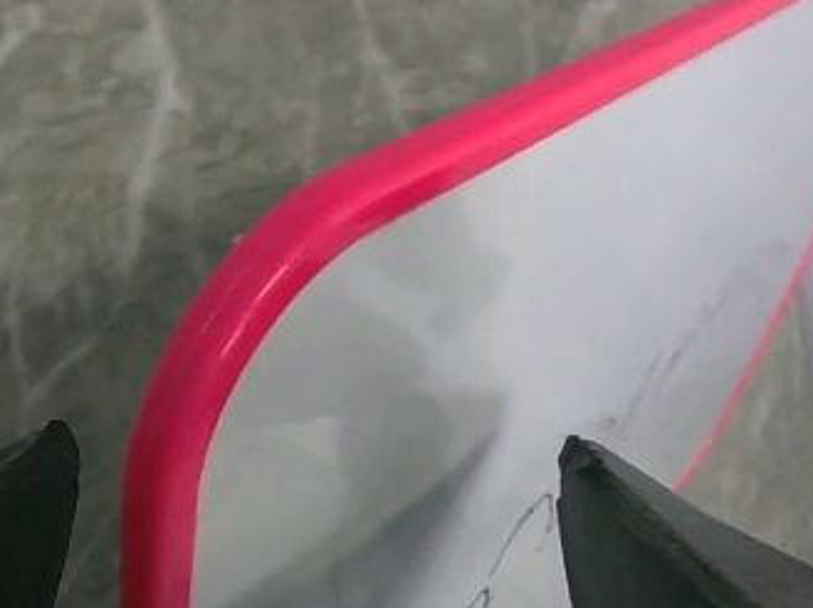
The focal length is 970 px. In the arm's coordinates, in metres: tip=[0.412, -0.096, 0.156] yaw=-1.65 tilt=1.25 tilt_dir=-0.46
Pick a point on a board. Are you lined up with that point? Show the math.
Board: pixel (572, 260)
Where the gripper would land, going straight down: (314, 457)
Offset right in the picture: about 0.022 m
Offset up in the picture: about 0.030 m
Picture right, in the arm's axes = (cos(yaw), sin(yaw)) = (cos(-1.65), sin(-1.65)) = (-0.079, -0.997)
Picture up, in the arm's axes = (-sin(yaw), cos(yaw)) = (0.997, -0.079)
Move = offset right * picture right + offset up * picture up = 0.022 * (-0.079, -0.997) + 0.030 * (0.997, -0.079) = (0.028, -0.024) m
New position = tip + move = (0.412, -0.096) + (0.028, -0.024) = (0.440, -0.120) m
Distance to move = sqrt(0.028^2 + (-0.024)^2) = 0.037 m
Lined up (within 0.02 m)? 0.037 >= 0.02, so no
